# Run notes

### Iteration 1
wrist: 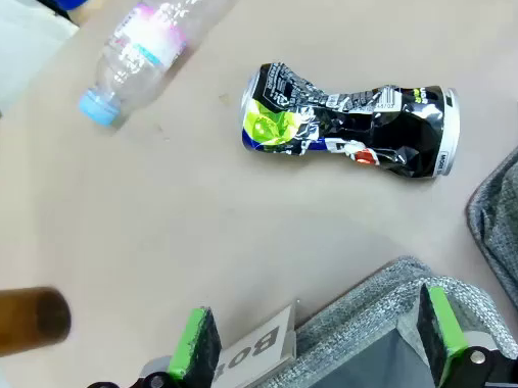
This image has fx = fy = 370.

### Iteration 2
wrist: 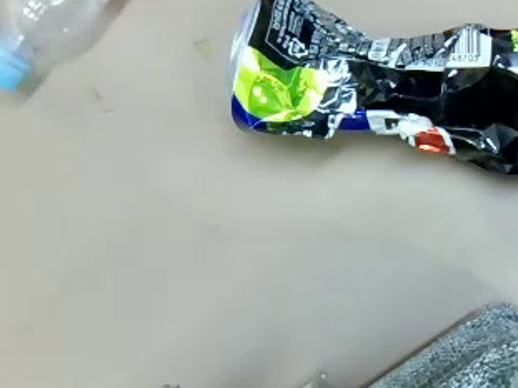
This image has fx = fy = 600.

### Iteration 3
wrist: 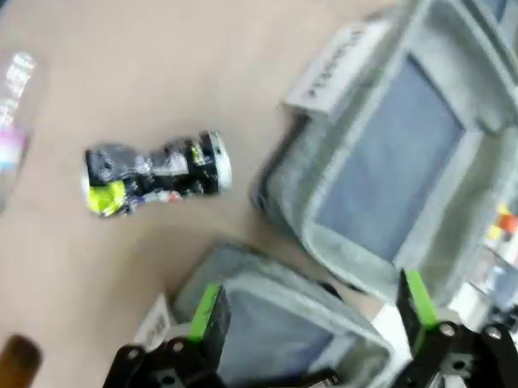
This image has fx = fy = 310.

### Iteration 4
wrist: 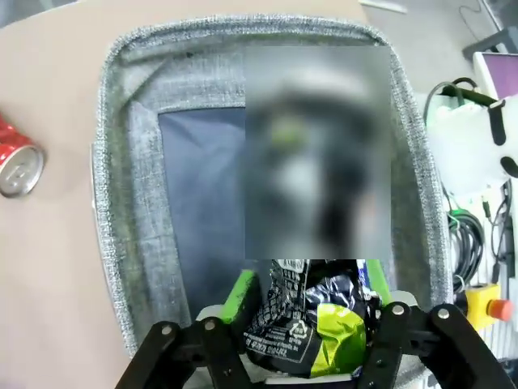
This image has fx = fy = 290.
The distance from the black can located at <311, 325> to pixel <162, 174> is 17.1 cm.
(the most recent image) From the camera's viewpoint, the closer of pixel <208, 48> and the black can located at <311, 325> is the black can located at <311, 325>.
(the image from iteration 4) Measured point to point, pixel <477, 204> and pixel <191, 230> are 48.2 cm apart.
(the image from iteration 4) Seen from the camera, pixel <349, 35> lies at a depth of 20.1 cm.
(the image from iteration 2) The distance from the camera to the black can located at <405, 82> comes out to 21.1 cm.
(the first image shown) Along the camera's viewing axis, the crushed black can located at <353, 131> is 20.9 cm out.
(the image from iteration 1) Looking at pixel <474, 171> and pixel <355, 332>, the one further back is pixel <474, 171>.
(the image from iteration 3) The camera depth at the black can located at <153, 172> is 25.0 cm.
